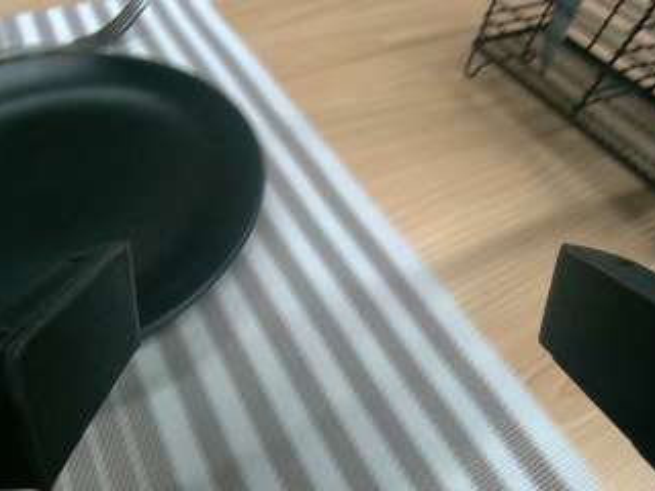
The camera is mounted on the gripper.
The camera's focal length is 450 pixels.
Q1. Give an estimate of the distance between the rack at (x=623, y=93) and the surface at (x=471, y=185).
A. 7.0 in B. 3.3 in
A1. A. 7.0 in

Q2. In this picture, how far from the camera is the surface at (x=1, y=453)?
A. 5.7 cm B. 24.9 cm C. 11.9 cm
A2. A. 5.7 cm

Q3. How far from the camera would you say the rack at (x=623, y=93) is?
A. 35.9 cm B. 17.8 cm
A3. A. 35.9 cm

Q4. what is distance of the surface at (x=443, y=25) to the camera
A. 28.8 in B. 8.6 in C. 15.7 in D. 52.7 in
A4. C. 15.7 in

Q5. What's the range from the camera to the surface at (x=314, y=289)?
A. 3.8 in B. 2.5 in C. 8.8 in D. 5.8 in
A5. C. 8.8 in

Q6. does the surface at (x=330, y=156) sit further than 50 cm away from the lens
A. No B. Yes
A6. A. No

